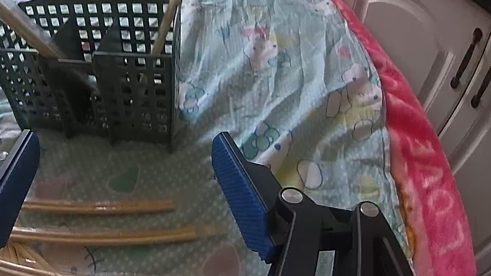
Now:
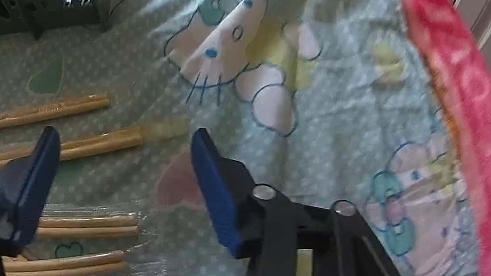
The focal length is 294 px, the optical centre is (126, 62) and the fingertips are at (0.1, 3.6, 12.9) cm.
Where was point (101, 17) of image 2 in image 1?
[171, 141]
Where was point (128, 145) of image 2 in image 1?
[186, 238]
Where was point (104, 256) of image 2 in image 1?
out of view
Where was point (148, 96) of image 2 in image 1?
[202, 207]
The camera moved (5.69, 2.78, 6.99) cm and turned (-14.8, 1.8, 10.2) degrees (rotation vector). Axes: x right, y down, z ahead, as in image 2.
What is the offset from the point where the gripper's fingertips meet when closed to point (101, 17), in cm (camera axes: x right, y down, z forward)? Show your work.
Match in image 1: (171, 141)
Lens distortion: small
With the camera's turn undone = (171, 141) rotated by (14.8, -1.8, -10.2) degrees = (167, 55)
Disparity in x = 167 - 101 = 66 px
Pixels from centre = 167 - 126 = 41 px
Depth = (focal length * move right - pixels from centre * move ahead) / disparity = (294 * 5.69 - 41 * 6.99) / 66 = (1672.86 - 286.59) / 66 = 1386.27 / 66 = 21.0 cm
Right of the camera = (x - centre x) * depth / focal length = (101 - 126) * 21.0 / 294 = -1.8 cm
Down from the camera = (y - centre y) * depth / focal length = (17 - 62) * 21.0 / 294 = -3.2 cm
Offset = (right, down, depth) - fingertips = (-1.8, -3.2, 21.0) - (0.1, 3.6, 12.9) = (-1.9, -6.8, 8.1) cm
Would the fingertips close on that exact spot? no
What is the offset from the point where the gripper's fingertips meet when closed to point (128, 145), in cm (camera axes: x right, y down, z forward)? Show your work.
Match in image 1: (186, 238)
Lens distortion: too large to triangulate
Depth ≈ 14.9 cm
Right of the camera = (x - centre x) * depth / focal length = (128 - 126) * 14.9 / 294 = 0.1 cm
Down from the camera = (y - centre y) * depth / focal length = (145 - 62) * 14.9 / 294 = 4.2 cm
Offset = (right, down, depth) - fingertips = (0.1, 4.2, 14.9) - (0.1, 3.6, 12.9) = (0.0, 0.6, 2.0) cm
Would the fingertips close on that exact spot? no
